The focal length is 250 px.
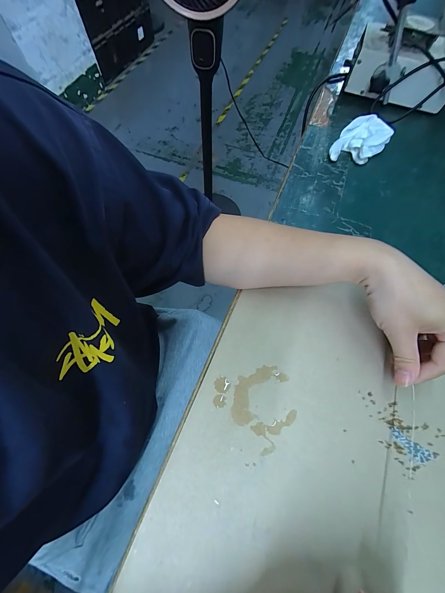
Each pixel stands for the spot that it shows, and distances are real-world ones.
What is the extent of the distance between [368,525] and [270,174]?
1518 mm

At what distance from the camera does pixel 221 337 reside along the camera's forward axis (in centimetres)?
28.8

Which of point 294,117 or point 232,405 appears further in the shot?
point 294,117

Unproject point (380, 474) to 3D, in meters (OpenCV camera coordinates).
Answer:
(0.149, 0.168, 0.234)

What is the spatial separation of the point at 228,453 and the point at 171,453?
54mm

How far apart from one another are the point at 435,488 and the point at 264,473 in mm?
160

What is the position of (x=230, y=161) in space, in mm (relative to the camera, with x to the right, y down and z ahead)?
(45, -802, 1477)

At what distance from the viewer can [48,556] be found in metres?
0.357

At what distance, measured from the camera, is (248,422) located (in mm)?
250

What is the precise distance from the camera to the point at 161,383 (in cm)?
43.5

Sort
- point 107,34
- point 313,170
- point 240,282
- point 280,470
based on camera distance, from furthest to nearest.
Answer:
point 107,34, point 313,170, point 240,282, point 280,470

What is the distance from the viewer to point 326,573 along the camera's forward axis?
7.97 inches

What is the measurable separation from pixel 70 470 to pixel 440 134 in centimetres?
76.5

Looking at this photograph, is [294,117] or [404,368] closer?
[404,368]

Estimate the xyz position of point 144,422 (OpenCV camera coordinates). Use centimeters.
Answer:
(-10.1, 16.3, 32.1)

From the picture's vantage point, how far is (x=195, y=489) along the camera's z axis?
0.224 meters

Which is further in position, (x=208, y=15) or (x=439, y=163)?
(x=208, y=15)

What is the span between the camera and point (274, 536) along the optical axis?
21.3cm

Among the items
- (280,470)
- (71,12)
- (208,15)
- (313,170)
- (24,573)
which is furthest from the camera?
(71,12)

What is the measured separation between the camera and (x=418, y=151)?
1.424 feet

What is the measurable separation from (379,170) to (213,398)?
1.443 feet

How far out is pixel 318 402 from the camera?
0.851ft

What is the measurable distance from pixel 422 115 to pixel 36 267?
0.681m
